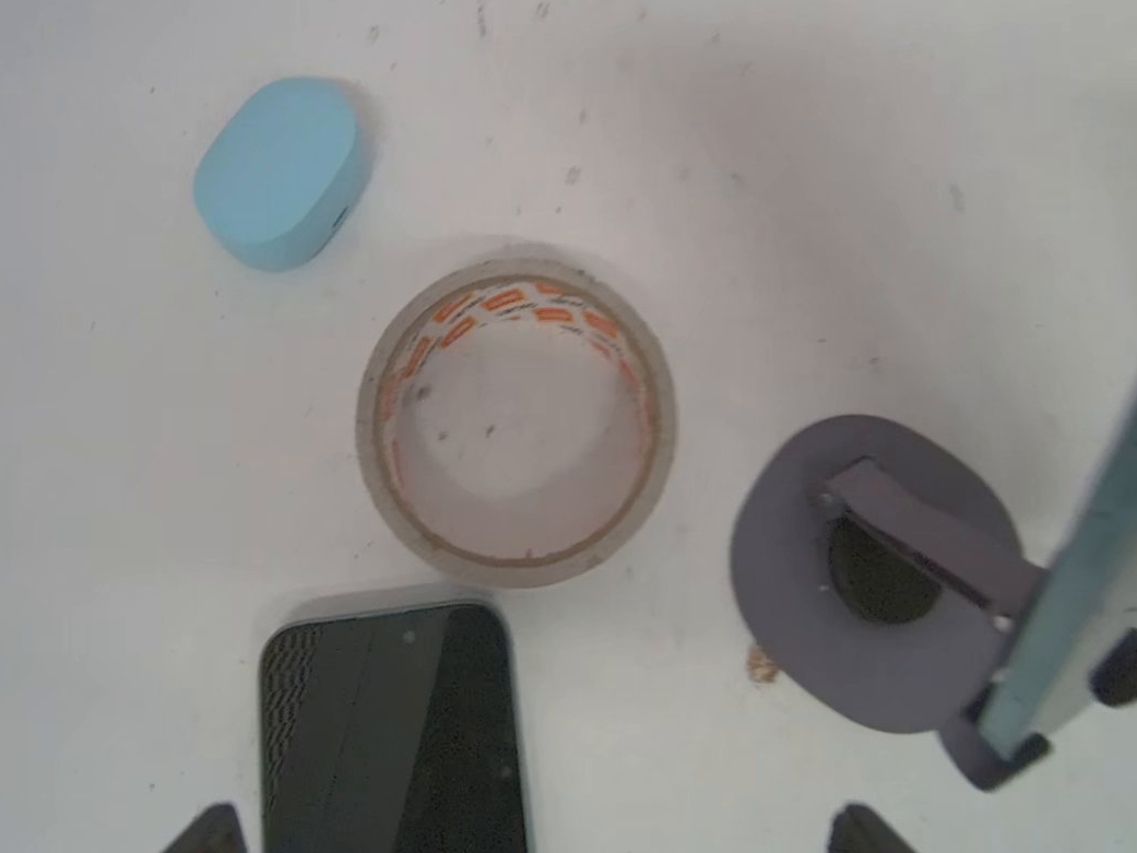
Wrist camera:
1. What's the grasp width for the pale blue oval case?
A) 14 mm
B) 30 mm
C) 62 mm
C
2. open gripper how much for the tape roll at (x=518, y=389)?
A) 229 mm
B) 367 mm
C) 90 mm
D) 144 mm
C
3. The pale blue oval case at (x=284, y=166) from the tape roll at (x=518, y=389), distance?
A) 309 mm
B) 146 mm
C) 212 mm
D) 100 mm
D
